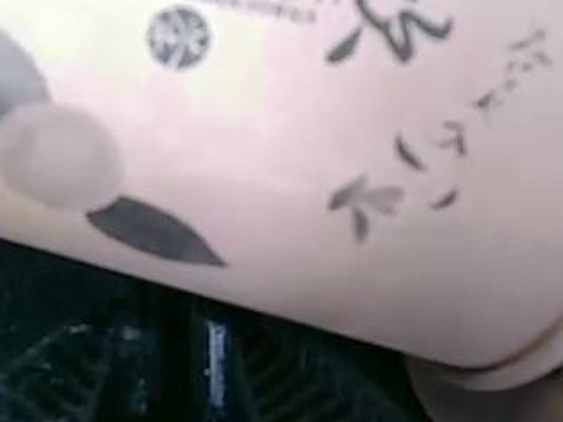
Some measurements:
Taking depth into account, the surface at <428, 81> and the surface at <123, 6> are 32 millimetres apart.
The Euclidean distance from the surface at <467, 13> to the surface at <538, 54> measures 9 millimetres.
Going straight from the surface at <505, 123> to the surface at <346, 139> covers 16 millimetres.
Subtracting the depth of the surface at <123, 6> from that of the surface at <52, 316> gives 51 millimetres.
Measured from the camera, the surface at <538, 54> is 85 millimetres away.
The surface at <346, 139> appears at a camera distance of 85 millimetres.
